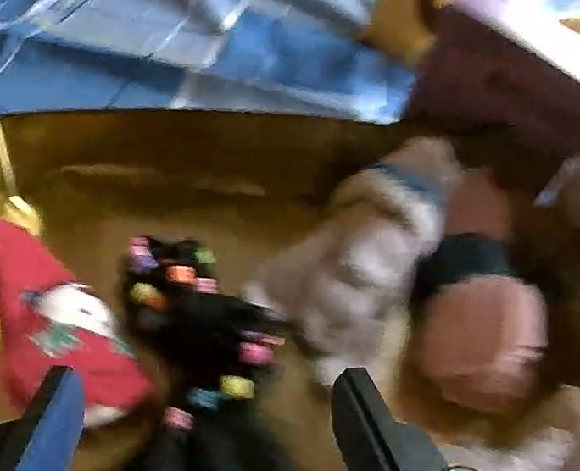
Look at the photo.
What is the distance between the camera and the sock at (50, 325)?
Roughly 16.6 cm
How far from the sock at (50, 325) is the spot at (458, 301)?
Roughly 16.4 cm
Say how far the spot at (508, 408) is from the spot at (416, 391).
Roughly 4.4 cm
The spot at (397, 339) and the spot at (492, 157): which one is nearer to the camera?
The spot at (397, 339)
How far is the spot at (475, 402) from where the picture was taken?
Roughly 20.9 cm
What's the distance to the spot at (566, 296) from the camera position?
Roughly 22.6 cm
